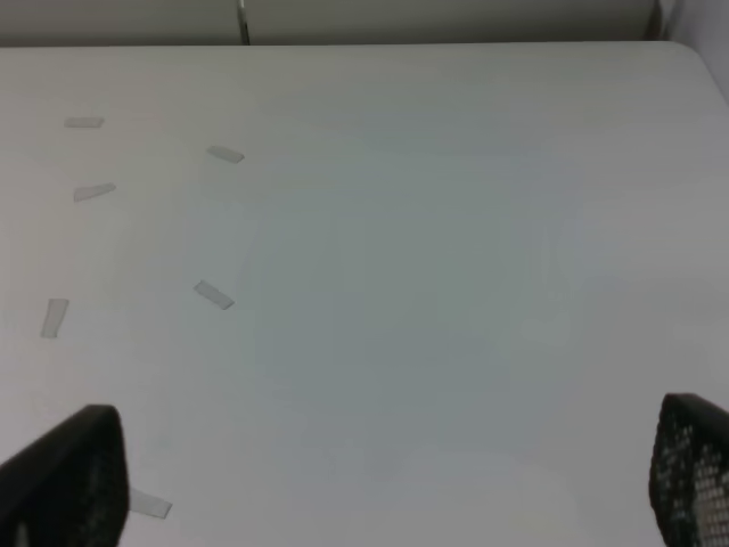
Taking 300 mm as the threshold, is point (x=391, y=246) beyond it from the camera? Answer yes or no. yes
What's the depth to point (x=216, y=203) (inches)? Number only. 20.5
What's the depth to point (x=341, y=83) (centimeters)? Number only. 62.5
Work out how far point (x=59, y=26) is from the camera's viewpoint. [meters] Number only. 0.666
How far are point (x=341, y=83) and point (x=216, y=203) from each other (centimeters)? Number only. 18.3
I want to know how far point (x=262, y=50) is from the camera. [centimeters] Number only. 66.0
